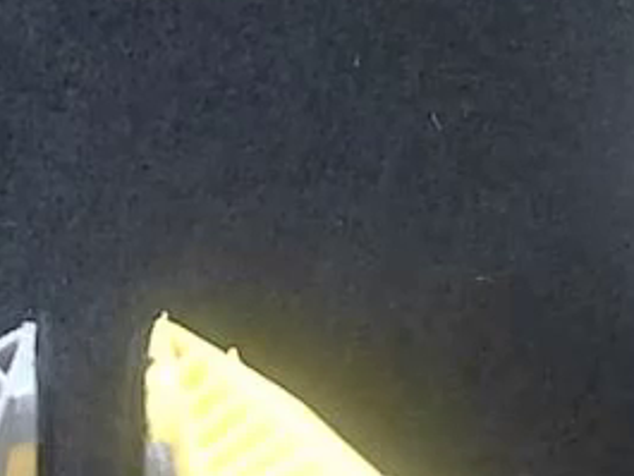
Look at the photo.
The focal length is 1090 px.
The real-world distance between the surface at 338,94 and the surface at 350,367 is approximately 5cm.
Along the camera's viewing axis, the surface at 417,53 is 19cm out.
In camera coordinates, the surface at 381,297 has a depth of 18cm.
The surface at 350,367 sits 17cm from the camera.
In camera coordinates, the surface at 429,151 has a depth of 19cm.
From where the picture was taken, the surface at 338,94 is about 18cm away.
Straight-line distance, the surface at 168,300 to the surface at 429,151: 5cm.
The range from the camera to the surface at 434,455 is 17cm.
